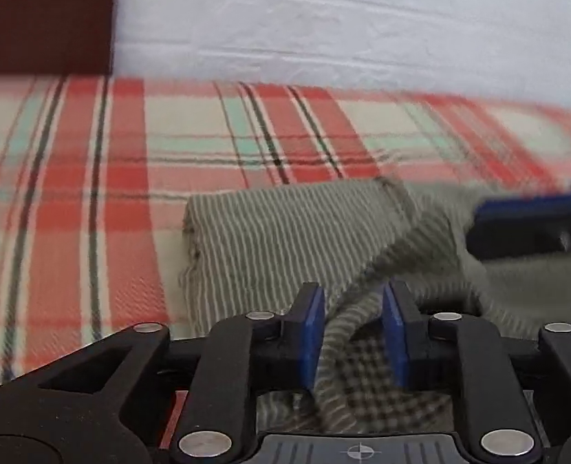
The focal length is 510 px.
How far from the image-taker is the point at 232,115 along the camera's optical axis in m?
0.498

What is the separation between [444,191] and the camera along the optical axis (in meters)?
0.335

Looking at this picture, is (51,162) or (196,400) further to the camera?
(51,162)

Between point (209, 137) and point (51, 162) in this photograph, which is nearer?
point (51, 162)

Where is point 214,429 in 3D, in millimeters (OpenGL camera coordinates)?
(-11, -28, -69)

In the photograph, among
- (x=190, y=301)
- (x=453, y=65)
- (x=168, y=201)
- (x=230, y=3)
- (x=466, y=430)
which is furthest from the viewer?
(x=453, y=65)

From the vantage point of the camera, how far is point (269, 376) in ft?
0.325

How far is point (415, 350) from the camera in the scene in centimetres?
10.0

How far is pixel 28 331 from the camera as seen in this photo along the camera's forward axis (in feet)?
0.857

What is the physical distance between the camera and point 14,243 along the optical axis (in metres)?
0.312

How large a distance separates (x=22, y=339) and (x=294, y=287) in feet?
0.509

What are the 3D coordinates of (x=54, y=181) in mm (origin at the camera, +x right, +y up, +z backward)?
(-181, 34, -372)

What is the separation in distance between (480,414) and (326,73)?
0.608 metres

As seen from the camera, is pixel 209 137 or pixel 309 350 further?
pixel 209 137

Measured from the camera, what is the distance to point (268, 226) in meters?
0.281

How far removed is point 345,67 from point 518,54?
27.8 cm

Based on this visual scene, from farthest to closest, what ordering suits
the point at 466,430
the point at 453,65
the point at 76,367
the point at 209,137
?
the point at 453,65
the point at 209,137
the point at 76,367
the point at 466,430

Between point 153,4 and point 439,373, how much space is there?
543mm

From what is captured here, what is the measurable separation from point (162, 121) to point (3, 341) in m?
0.276

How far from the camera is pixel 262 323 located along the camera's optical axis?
0.345ft

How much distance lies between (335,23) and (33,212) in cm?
42.5

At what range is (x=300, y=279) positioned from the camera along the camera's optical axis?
259 millimetres

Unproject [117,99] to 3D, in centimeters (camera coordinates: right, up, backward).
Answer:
(-17.2, 12.9, -49.1)
